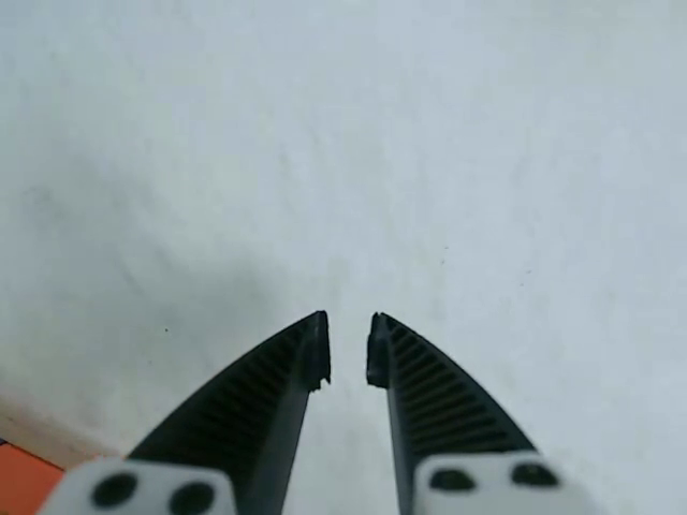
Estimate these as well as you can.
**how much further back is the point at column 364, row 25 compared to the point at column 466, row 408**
The point at column 364, row 25 is 10.7 centimeters farther back.

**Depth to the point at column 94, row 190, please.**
The depth is 20.5 centimeters.

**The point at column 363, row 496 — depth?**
20.2 centimeters or so.

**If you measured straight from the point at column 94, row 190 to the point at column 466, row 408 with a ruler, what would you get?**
Estimated: 18.1 centimeters.

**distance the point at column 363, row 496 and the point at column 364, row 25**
Best guess: 19.5 centimeters.

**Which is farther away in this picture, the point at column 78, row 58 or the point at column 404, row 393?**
The point at column 78, row 58 is the more distant one.

